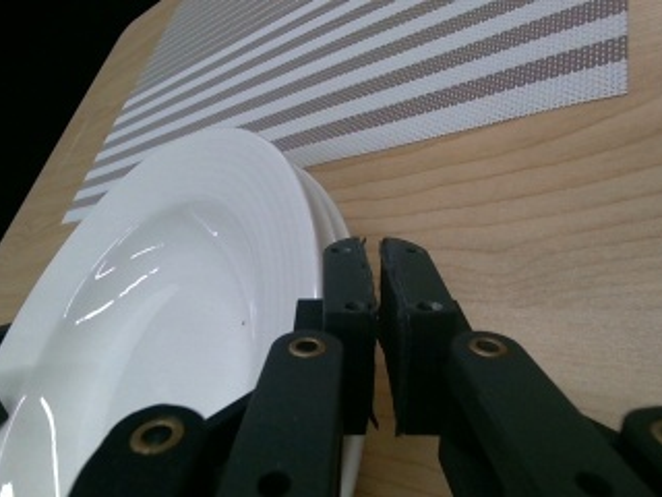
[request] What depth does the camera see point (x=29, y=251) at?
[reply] 46.8 centimetres
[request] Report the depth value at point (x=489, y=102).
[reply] 17.5 centimetres
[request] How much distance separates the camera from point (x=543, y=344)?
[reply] 12.5 centimetres
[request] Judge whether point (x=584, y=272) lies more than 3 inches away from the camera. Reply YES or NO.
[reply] YES
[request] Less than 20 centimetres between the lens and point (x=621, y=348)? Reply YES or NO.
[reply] YES
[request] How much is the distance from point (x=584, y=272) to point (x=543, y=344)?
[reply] 2.4 centimetres
